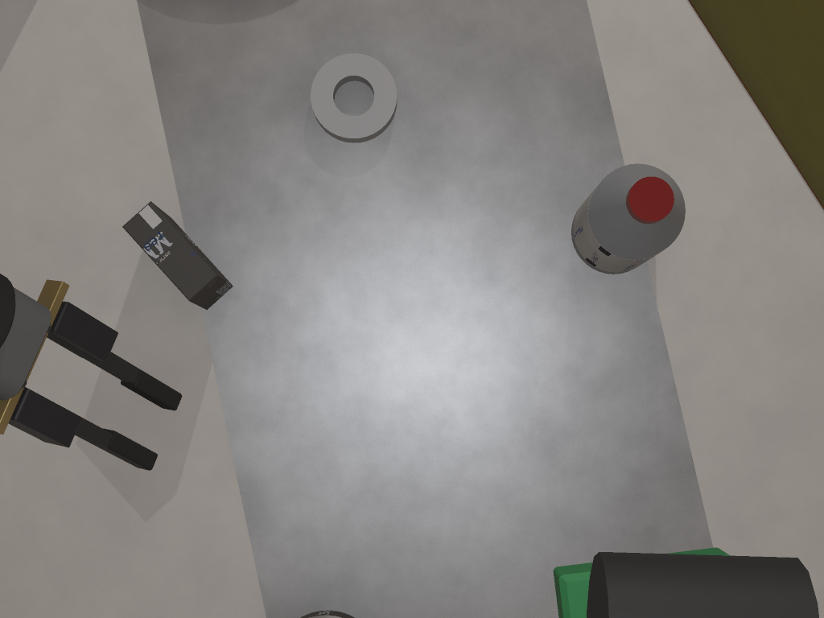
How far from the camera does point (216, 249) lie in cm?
114.2

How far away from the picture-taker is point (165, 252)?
1.048 meters

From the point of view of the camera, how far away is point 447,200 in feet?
3.757

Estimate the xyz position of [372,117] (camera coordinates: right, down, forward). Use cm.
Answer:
(-3.1, -14.8, 113.0)

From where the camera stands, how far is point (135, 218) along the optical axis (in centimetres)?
104.9

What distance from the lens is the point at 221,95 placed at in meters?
1.151

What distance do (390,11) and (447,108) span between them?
9.0 cm

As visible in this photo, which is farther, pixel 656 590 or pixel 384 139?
pixel 384 139

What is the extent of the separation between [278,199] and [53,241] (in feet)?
0.586

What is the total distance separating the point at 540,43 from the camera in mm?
1154

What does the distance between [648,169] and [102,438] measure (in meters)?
0.413

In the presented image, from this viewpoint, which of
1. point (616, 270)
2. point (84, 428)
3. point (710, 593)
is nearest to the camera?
point (710, 593)

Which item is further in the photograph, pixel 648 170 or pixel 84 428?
pixel 648 170

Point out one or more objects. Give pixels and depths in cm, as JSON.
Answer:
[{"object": "box", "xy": [177, 256], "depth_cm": 104.8}]

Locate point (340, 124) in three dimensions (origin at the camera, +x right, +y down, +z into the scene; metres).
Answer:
(-0.055, -0.143, 1.130)

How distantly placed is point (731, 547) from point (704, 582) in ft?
1.381

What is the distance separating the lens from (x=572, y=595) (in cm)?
88.6

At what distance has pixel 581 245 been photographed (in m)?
1.104
